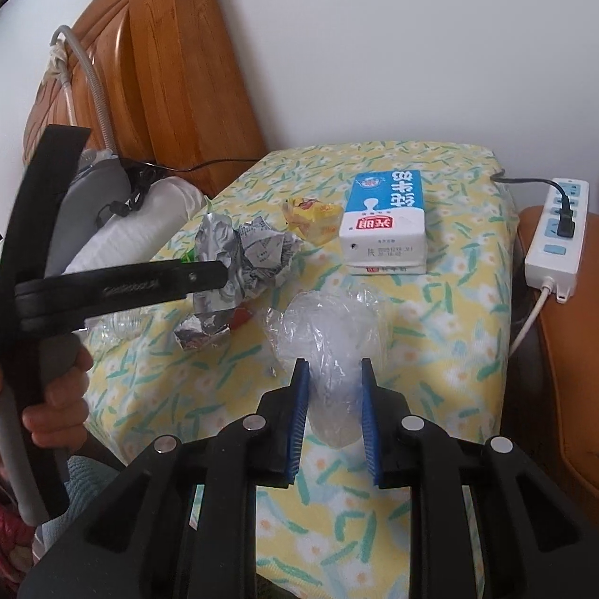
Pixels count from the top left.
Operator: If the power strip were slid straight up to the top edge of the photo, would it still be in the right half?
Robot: Yes
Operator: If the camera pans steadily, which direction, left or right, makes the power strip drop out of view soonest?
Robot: Left
